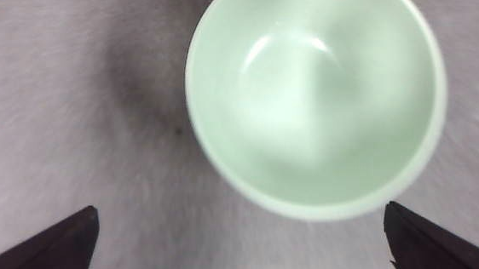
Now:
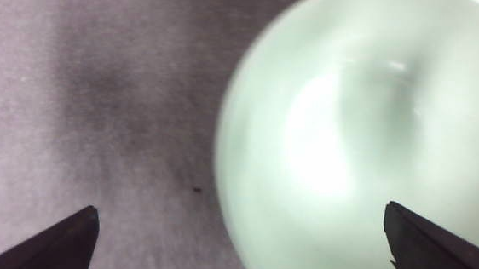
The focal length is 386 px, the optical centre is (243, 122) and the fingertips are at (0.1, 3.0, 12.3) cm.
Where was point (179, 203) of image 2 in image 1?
[165, 142]
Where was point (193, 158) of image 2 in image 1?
[174, 108]
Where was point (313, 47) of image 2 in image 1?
[259, 15]
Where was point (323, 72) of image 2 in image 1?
[268, 37]
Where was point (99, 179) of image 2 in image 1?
[104, 126]
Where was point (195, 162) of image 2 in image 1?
[176, 110]
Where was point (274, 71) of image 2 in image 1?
[228, 32]
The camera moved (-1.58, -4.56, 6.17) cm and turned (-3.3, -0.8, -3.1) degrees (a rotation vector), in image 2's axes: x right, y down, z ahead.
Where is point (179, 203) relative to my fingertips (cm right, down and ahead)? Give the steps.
In image 1: (165, 142)
Lens distortion: small
With the camera's turn undone = (165, 142) rotated by (3.3, 0.8, 3.1) degrees = (170, 116)
Parallax in y = 116 - 203 = -87 px
Pixels from centre = 116 - 122 = -6 px
Depth = (focal length · move down - pixels from centre · move ahead) / parallax = (386 · (-4.56) - (-6) · 6.17) / (-87) = (-1760.16 - (-37.02)) / (-87) = -1723.14 / (-87) = 19.8 cm
Right of the camera = (x - centre x) · depth / focal length = (179 - 243) · 19.8 / 386 = -3.3 cm
Down from the camera = (y - centre y) · depth / focal length = (203 - 122) · 19.8 / 386 = 4.2 cm
Offset = (right, down, depth) - fingertips = (-3.3, 4.2, 19.8) - (0.1, 3.0, 12.3) = (-3.4, 1.2, 7.5) cm
Between the fingers? no
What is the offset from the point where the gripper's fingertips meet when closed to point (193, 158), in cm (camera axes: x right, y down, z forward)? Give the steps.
In image 1: (174, 108)
Lens distortion: small
With the camera's turn undone = (174, 108) rotated by (3.3, 0.8, 3.1) degrees = (181, 82)
Parallax in y = 82 - 158 = -76 px
Pixels from centre = 82 - 122 = -40 px
Depth = (focal length · move down - pixels from centre · move ahead) / parallax = (386 · (-4.56) - (-40) · 6.17) / (-76) = (-1760.16 - (-246.8)) / (-76) = -1513.36 / (-76) = 19.9 cm
Right of the camera = (x - centre x) · depth / focal length = (193 - 243) · 19.9 / 386 = -2.6 cm
Down from the camera = (y - centre y) · depth / focal length = (158 - 122) · 19.9 / 386 = 1.9 cm
Offset = (right, down, depth) - fingertips = (-2.6, 1.9, 19.9) - (0.1, 3.0, 12.3) = (-2.7, -1.1, 7.6) cm
Between the fingers? no
